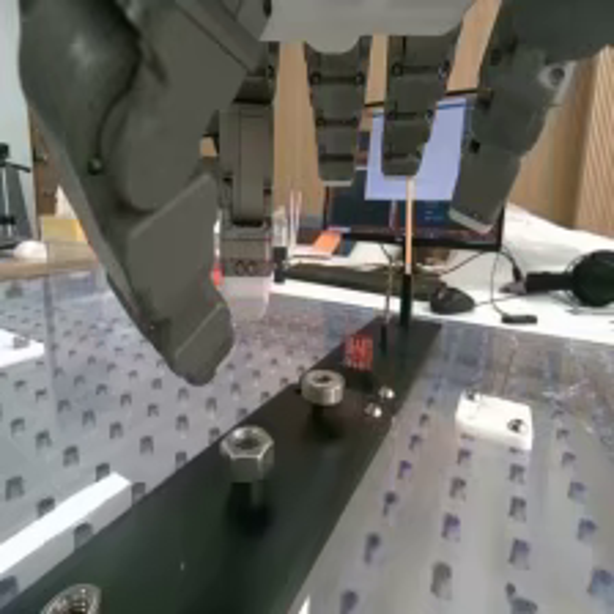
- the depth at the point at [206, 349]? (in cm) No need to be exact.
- 10 centimetres.
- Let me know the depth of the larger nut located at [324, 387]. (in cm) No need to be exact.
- 20 centimetres.
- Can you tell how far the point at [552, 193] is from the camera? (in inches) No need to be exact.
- 92 inches.
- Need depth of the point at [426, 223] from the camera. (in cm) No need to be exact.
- 106 centimetres.
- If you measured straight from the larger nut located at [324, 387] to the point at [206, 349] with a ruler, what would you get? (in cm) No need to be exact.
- 11 centimetres.
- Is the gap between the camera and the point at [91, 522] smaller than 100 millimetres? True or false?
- False.
